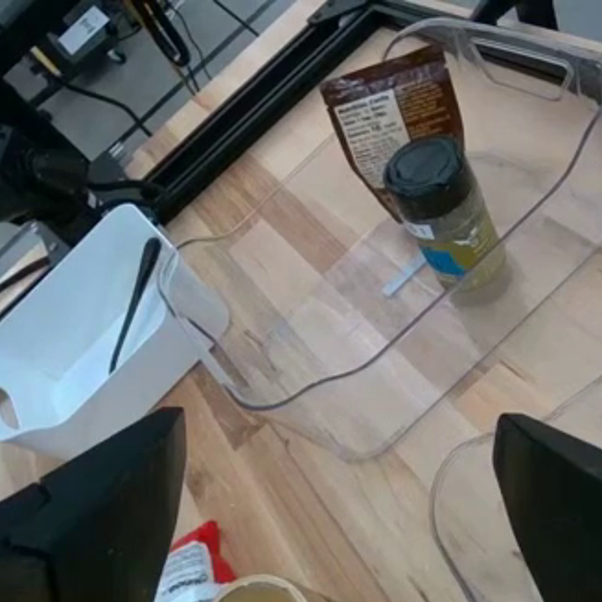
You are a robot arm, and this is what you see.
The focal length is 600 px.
what side of the brown pouch is the gripper on, horizontally speaking, in this image?
A. right
B. left
B.

Is a 51 cm forward movement of the gripper going to overshoot the brown pouch with the fingertips?
A. No
B. Yes
B.

